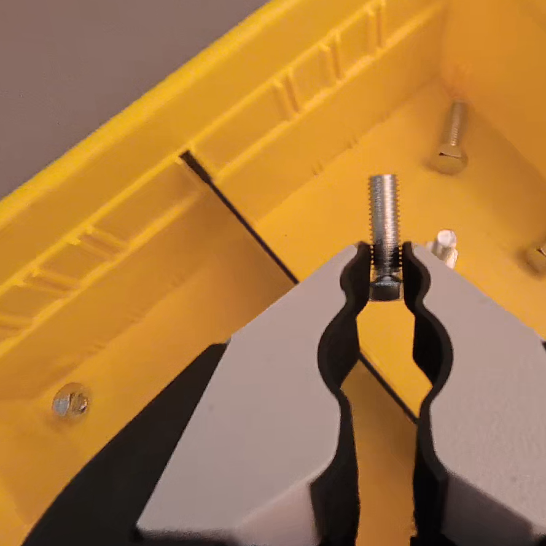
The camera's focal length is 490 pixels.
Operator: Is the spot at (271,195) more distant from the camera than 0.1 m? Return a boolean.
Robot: true
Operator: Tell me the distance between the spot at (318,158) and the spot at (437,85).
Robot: approximately 0.079 m
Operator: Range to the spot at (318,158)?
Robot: approximately 0.252 m
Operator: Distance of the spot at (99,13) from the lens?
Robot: approximately 0.314 m
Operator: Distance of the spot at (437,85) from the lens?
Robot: approximately 0.257 m
